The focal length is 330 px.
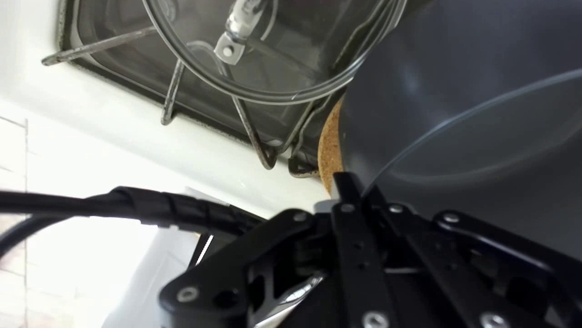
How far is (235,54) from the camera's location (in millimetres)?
227

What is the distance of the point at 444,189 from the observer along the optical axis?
225 millimetres

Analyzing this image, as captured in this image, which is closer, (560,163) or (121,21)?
(560,163)

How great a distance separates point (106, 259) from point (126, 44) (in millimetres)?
2480

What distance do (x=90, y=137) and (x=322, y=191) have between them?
0.246 m

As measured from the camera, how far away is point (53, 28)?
274mm

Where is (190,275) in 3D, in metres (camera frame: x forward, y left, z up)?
(0.091, 0.028, -0.030)

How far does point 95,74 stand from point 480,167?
32.4cm

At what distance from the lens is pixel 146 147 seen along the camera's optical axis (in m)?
0.345

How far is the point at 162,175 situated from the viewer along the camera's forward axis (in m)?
0.364

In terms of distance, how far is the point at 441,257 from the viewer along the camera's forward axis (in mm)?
93

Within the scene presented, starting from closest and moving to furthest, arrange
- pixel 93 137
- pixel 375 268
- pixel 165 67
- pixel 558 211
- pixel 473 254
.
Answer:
pixel 375 268 → pixel 473 254 → pixel 558 211 → pixel 165 67 → pixel 93 137

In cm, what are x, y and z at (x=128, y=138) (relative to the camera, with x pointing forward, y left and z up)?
(33.8, 16.7, 2.8)

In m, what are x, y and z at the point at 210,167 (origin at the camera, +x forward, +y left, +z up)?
(0.355, 0.088, -0.002)

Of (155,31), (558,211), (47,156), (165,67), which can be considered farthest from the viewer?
(47,156)

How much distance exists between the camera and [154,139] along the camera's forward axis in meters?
0.338

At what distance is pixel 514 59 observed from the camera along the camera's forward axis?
9.8 centimetres

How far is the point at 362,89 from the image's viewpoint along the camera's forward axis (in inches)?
5.67

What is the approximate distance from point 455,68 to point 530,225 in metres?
0.150

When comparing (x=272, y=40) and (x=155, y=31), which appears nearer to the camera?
(x=155, y=31)

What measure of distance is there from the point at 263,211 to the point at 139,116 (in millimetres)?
165

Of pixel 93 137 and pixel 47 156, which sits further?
pixel 47 156

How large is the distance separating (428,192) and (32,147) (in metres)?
2.179
